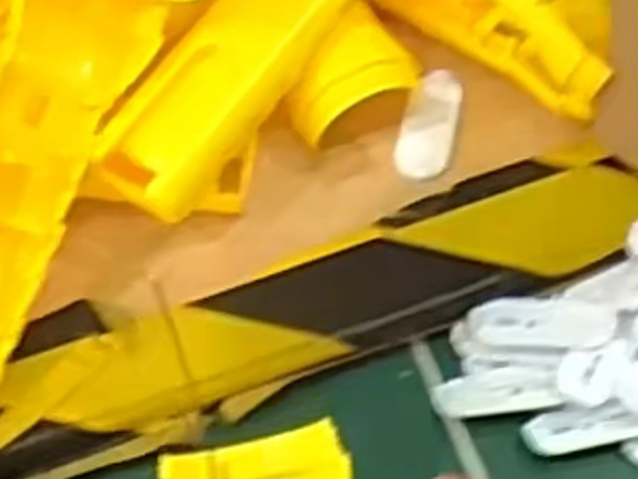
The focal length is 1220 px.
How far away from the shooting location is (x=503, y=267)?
1.450 ft

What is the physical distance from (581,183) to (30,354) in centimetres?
20.4

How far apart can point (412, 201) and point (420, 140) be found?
0.093ft

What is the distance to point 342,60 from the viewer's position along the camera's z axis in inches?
18.00

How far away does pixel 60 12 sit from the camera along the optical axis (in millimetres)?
430

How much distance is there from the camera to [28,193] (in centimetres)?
41.5

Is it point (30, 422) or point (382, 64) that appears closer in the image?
point (30, 422)

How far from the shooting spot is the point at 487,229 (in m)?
0.444

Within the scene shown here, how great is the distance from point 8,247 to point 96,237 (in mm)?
36

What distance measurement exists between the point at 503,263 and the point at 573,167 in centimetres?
4.8

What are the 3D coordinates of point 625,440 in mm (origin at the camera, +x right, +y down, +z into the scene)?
(106, 69, 415)

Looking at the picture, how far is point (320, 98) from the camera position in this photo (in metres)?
0.457

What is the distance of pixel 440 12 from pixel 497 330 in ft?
0.430

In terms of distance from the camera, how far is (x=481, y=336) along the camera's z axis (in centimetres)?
43.1

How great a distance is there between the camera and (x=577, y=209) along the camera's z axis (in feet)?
1.458

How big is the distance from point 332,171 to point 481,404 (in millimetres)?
104

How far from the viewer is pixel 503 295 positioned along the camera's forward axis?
17.26 inches

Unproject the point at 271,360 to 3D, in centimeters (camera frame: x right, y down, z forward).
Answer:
(-1.6, 4.2, 42.9)

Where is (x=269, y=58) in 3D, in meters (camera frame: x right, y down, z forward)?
(-0.017, -0.065, 0.443)
